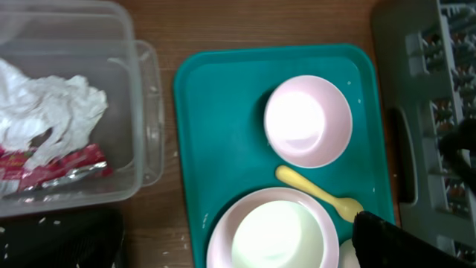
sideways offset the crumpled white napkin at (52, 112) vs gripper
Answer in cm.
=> 21.1 centimetres to the left, more or less.
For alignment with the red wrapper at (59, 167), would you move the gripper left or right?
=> Left for the red wrapper at (59, 167).
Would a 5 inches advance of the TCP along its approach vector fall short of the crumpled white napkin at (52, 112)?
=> yep
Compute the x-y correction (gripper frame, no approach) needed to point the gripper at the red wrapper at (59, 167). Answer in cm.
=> Shift 19.9 centimetres to the left and 7.8 centimetres down.
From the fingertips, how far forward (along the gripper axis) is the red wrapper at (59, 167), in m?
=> 0.152 metres or so.
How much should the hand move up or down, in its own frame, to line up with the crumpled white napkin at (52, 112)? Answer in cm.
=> It's 2.4 centimetres down in the gripper's frame.
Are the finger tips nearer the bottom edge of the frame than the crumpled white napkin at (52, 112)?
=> Yep.
